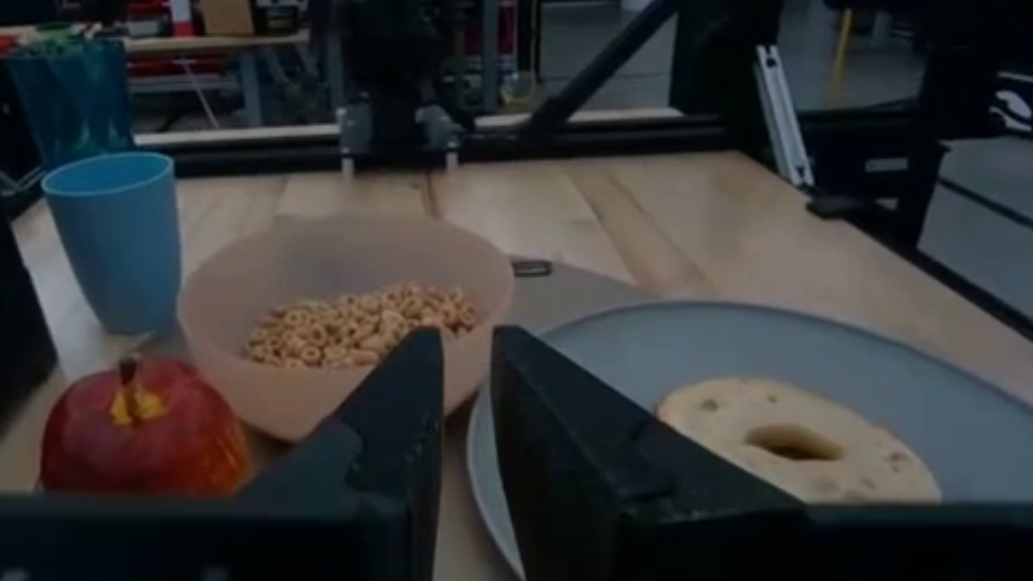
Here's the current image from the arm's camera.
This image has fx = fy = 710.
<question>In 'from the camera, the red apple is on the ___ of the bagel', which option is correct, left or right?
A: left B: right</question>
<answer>A</answer>
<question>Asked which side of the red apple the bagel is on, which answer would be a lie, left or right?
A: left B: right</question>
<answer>A</answer>
